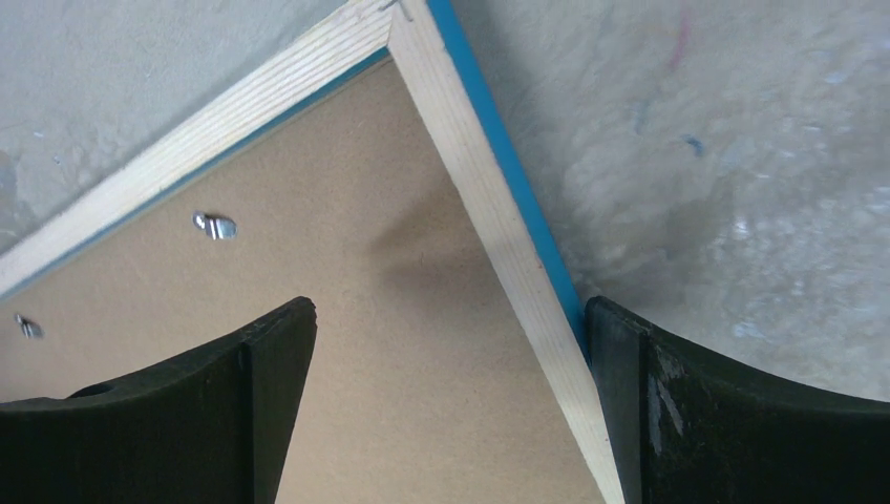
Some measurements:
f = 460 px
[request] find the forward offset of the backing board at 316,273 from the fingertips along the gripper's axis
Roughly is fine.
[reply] About 26 mm
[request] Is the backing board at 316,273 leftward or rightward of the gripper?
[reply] Left
